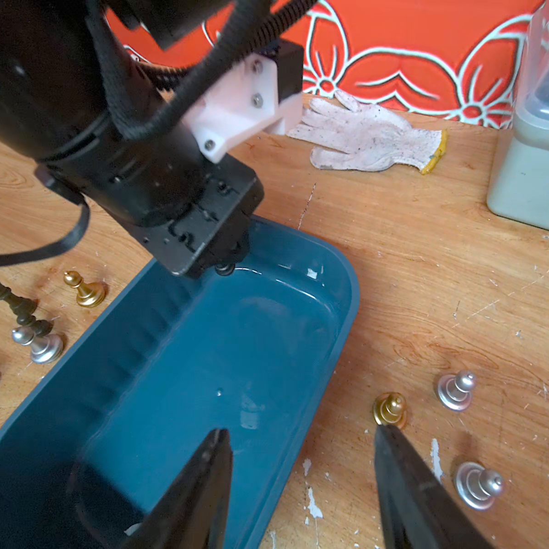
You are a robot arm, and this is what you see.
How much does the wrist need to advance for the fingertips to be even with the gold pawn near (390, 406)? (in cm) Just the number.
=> 8.4
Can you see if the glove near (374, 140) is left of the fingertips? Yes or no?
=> No
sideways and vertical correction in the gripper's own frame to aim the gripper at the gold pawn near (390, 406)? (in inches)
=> 2.3 to the right and 3.3 down
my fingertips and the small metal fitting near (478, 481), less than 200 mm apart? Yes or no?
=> Yes
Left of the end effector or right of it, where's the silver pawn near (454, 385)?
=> right
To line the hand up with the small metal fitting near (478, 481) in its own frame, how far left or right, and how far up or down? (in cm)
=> 11.1 to the right and 11.3 down
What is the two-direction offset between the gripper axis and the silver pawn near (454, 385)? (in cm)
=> 11.2 to the right and 9.0 down
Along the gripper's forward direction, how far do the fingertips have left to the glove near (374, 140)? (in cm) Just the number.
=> 37.5
